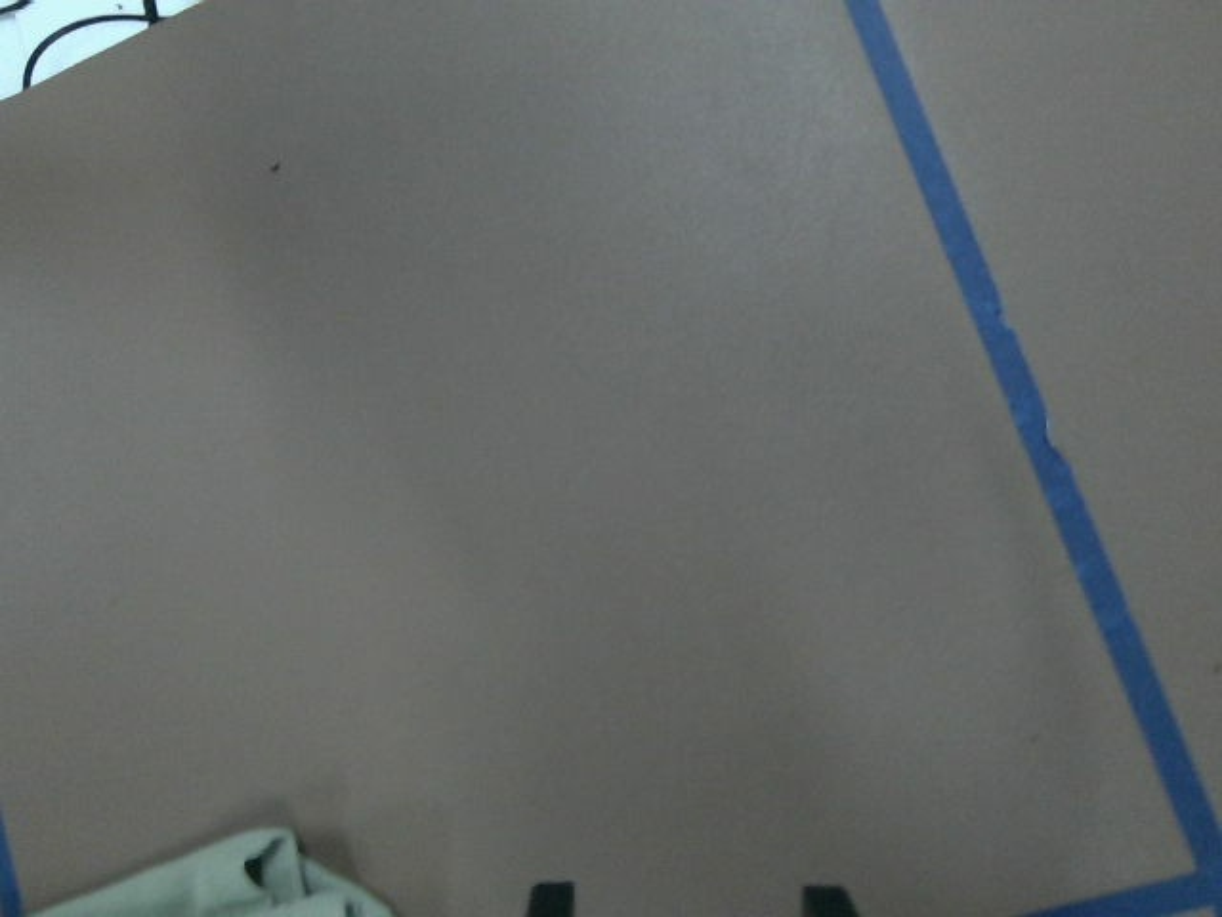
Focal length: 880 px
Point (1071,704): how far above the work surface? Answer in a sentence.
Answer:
Its height is 0mm.
